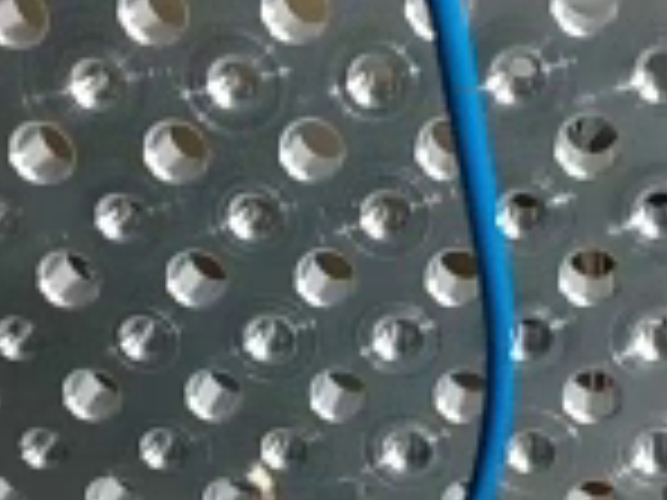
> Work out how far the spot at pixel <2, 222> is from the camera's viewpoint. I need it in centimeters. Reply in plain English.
The depth of the spot at pixel <2, 222> is 22 cm.
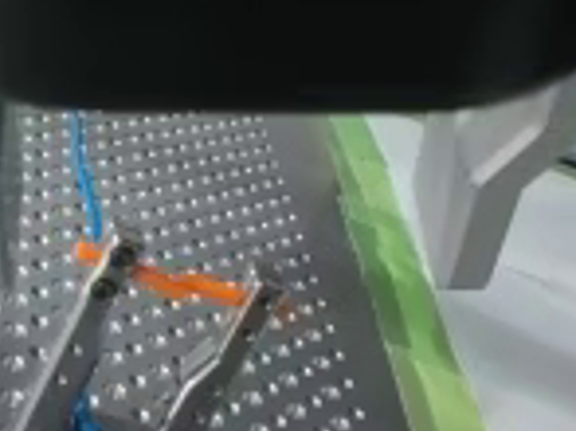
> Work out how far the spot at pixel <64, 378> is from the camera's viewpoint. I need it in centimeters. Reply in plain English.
The depth of the spot at pixel <64, 378> is 20 cm.
